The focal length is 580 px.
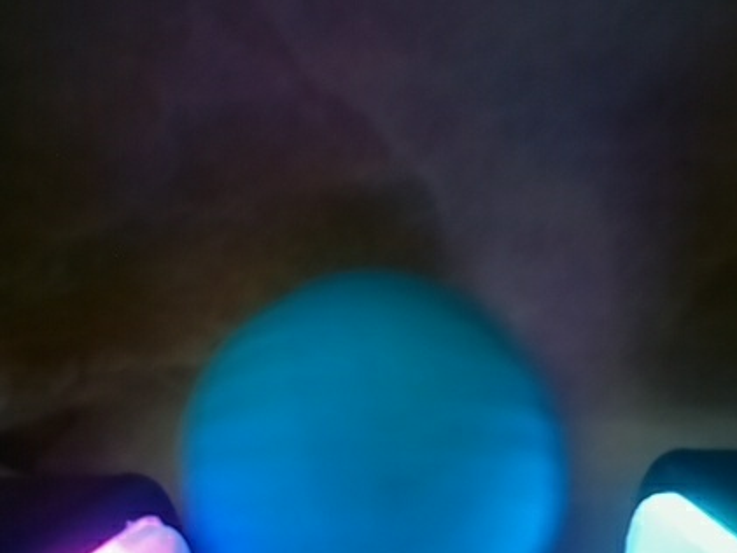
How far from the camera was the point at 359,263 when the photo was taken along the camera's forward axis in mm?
92

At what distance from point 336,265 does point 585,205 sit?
4.0 centimetres

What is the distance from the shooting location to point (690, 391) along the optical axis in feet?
0.270

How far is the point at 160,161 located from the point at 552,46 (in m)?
0.065

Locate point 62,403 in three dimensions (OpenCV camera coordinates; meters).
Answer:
(-0.052, 0.021, 0.096)

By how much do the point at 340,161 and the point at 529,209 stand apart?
31 millimetres

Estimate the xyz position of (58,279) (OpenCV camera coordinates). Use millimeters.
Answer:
(-52, 0, 96)

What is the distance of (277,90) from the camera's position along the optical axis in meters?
0.094

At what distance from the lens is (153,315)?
9.5 cm

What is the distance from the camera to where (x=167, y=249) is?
0.312 feet

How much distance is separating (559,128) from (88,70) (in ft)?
0.255

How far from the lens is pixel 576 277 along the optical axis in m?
0.087

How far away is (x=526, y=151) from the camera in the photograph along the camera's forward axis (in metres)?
0.090

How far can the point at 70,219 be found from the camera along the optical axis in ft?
0.316
